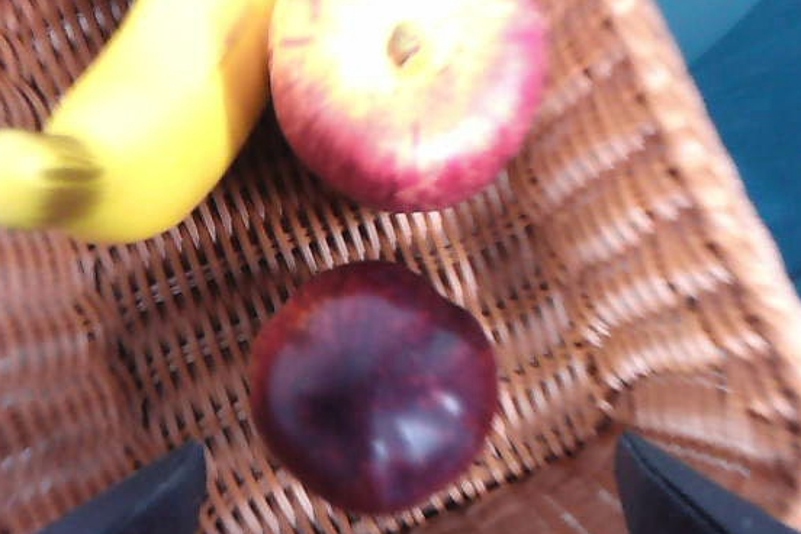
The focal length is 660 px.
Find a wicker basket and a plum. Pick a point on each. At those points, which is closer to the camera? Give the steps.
Wicker basket: pixel (692, 280), depth ≈ 16.9 cm
Plum: pixel (372, 385), depth ≈ 13.7 cm
Compare the depths: 13.7 < 16.9
Closer to the camera: plum
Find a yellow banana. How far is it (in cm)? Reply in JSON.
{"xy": [141, 109], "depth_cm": 14.4}
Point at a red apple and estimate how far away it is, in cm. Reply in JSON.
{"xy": [405, 70], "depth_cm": 14.8}
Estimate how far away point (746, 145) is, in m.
0.228
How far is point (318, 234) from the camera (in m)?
0.205
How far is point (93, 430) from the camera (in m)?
0.172
